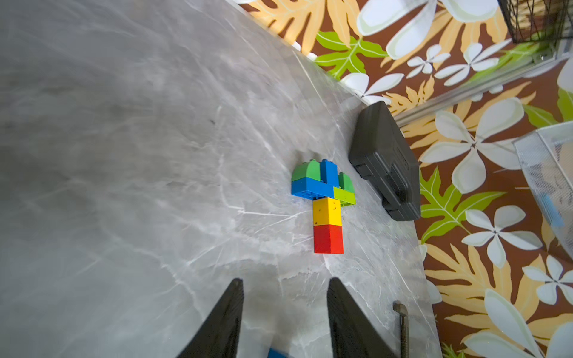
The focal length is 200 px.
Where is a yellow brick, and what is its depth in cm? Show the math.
Pixel: (327, 214)
Endpoints: (313, 211), (340, 211)
Size in the image = 340 - 313 = 27 px
True size ≈ 4.3 cm
Distance = focal length * true size / size in the image = 200 * 4.3 / 27 = 31.9 cm
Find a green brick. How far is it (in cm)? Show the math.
Pixel: (309, 169)
Endpoints: (294, 170), (320, 170)
Size in the image = 320 - 294 = 26 px
True size ≈ 3.9 cm
Distance = focal length * true size / size in the image = 200 * 3.9 / 26 = 30.0 cm
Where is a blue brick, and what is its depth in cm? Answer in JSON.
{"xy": [329, 168], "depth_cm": 32.9}
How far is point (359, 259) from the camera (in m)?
0.383
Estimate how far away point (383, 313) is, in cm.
39.8
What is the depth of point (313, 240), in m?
0.312
